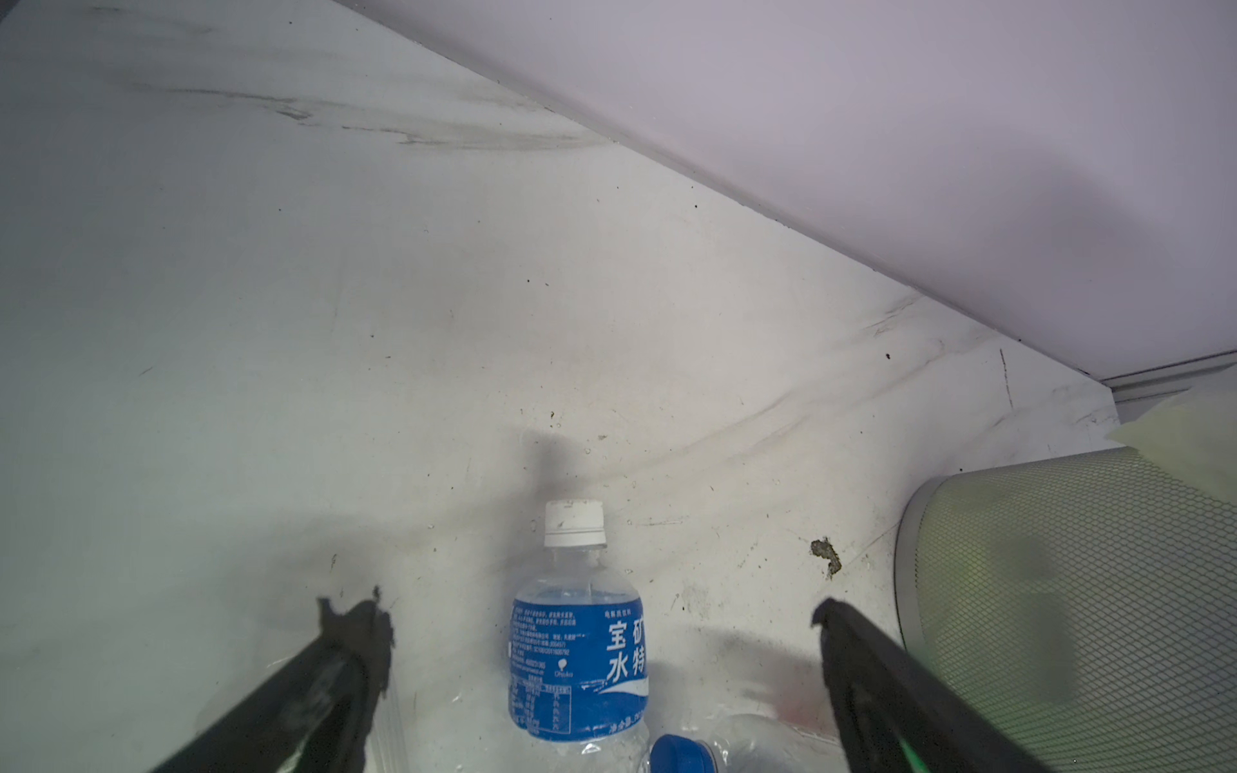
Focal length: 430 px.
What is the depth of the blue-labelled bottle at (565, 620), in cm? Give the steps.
Real size ≈ 6.1 cm
Opposite edges: (509, 620), (644, 620)
Apparent size = 644 - 509 = 135 px
Distance = focal length × real size / apparent size = 430 × 6.1 / 135 = 19.4 cm
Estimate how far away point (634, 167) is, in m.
0.348
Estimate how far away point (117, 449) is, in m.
0.183
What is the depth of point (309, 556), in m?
0.200
